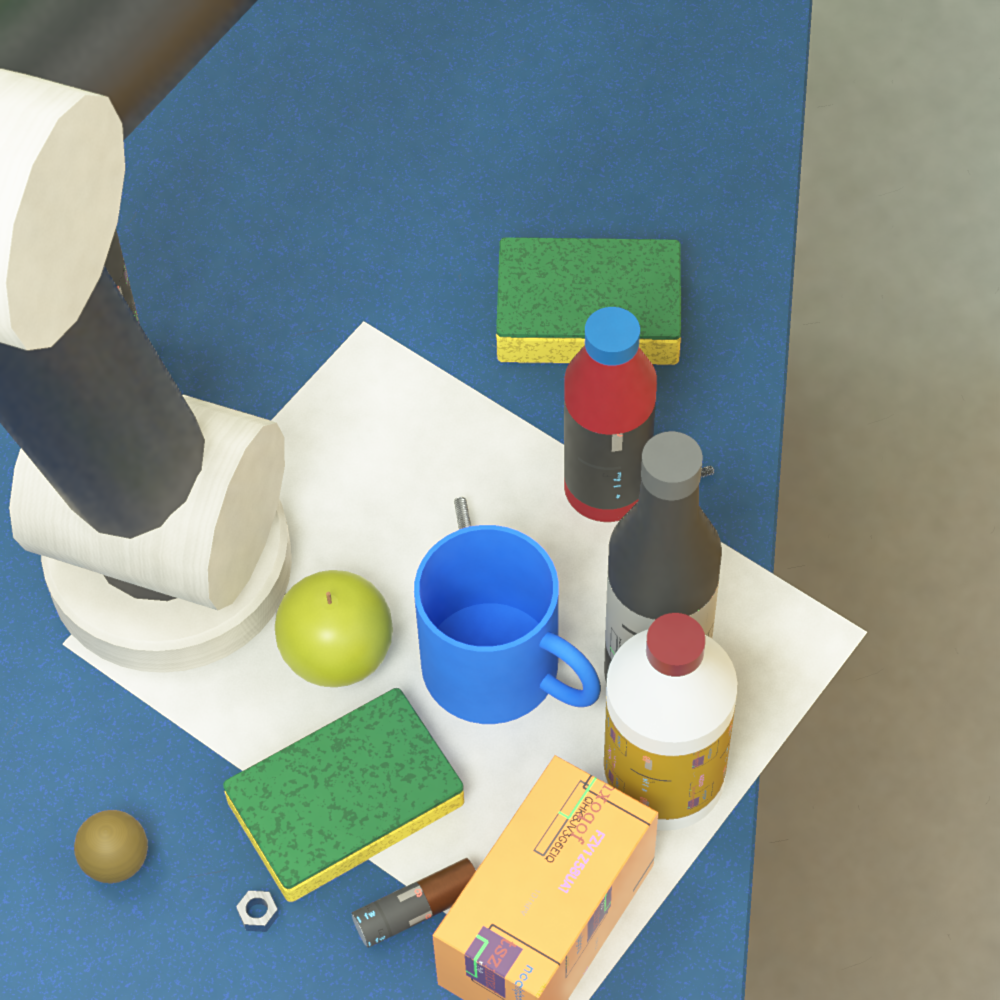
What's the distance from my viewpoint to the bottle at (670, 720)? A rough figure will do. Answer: Approx. 1.3 meters.
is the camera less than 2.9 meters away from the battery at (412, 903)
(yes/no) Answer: Yes.
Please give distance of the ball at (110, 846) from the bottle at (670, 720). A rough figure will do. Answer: Approx. 0.3 meters.
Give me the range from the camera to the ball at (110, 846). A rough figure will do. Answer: Approx. 1.4 meters.
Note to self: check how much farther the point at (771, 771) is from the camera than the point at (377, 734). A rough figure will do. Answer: Approx. 0.9 meters.
